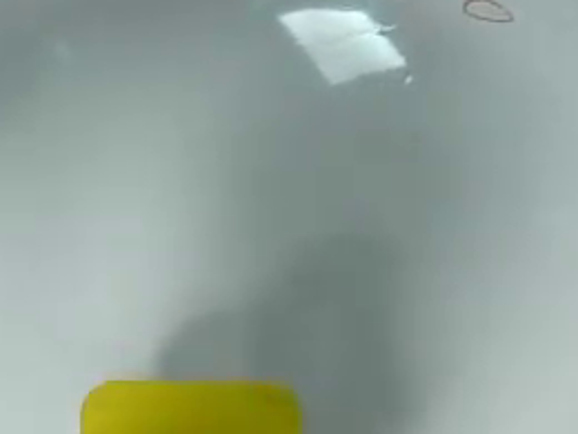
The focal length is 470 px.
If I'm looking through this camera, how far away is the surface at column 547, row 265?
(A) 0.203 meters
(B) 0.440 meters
A
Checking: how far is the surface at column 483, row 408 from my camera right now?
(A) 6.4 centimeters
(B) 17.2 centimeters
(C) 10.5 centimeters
B
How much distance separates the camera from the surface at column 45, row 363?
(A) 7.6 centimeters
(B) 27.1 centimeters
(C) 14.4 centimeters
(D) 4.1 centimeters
C
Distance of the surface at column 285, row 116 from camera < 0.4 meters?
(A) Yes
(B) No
A
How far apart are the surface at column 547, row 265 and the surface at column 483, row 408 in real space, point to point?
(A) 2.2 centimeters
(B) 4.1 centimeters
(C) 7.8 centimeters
C
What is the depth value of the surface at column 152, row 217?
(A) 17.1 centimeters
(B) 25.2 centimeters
A
